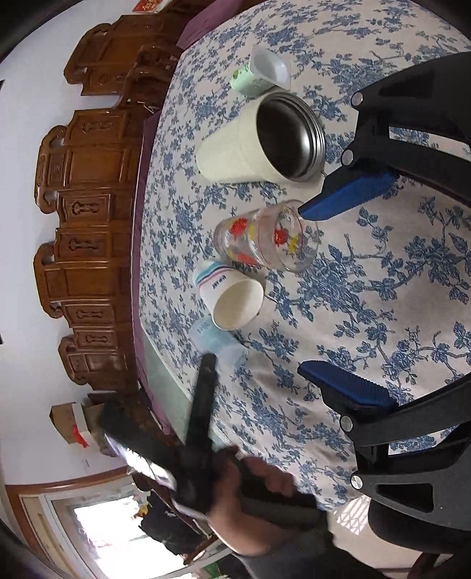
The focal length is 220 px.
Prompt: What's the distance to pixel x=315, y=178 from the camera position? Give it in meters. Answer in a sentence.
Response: Looking through the camera, pixel x=315, y=178 is about 0.198 m away.

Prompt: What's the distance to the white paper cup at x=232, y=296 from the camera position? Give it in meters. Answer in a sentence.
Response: The white paper cup at x=232, y=296 is at a depth of 0.256 m.

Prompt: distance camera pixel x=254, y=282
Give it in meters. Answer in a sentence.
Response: Seen from the camera, pixel x=254, y=282 lies at a depth of 0.258 m.

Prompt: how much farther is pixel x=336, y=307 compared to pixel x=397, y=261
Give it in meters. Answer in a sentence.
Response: Taking pixel x=397, y=261 as the reference, pixel x=336, y=307 is farther away by 0.052 m.

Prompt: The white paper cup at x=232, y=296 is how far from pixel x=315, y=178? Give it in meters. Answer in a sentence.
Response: In the real scene, pixel x=315, y=178 and the white paper cup at x=232, y=296 are separated by 0.158 m, point to point.

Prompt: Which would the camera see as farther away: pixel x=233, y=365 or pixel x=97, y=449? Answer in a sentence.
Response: Out of pixel x=233, y=365 and pixel x=97, y=449, the one further from the camera is pixel x=97, y=449.

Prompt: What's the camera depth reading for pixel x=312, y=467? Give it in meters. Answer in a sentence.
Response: Measured from the camera, pixel x=312, y=467 is 0.242 m away.

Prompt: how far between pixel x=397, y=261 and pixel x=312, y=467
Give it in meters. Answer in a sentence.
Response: Measured in 3D, the distance from pixel x=397, y=261 to pixel x=312, y=467 is 0.301 m.

